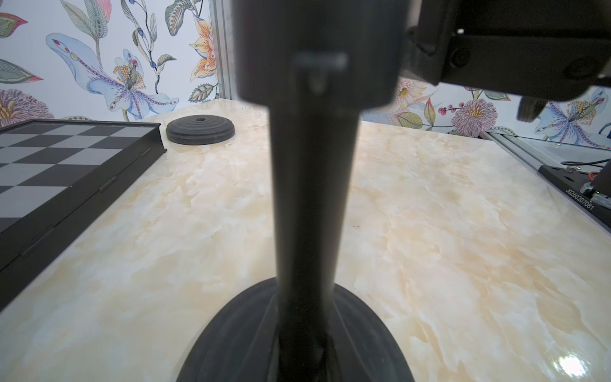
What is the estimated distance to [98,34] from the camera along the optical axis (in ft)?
1.223

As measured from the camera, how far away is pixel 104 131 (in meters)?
0.264

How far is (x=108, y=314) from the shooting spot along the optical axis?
12.9 centimetres

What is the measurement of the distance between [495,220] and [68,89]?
2.074 feet

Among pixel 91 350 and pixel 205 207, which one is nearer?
pixel 91 350

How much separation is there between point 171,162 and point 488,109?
0.665m

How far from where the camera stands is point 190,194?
0.773 feet

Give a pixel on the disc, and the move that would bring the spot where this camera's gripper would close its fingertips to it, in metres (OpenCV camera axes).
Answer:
[200,129], offset (-0.168, -0.137, 0.257)

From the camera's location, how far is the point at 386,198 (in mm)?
256

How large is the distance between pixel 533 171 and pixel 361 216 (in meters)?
0.346

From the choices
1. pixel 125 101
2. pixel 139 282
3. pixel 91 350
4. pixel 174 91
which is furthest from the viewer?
pixel 174 91

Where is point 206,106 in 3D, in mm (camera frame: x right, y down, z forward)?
(-249, -193, 554)

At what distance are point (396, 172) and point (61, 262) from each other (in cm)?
35.8

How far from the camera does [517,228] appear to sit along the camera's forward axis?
8.87 inches

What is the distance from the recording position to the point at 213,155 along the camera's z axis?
319 millimetres

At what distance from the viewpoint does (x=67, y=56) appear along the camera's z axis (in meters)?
0.341

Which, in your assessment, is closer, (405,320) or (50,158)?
(405,320)

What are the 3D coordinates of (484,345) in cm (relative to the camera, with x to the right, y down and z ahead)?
(11.0, 9.0, 12.9)

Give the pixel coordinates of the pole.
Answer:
(312, 198)
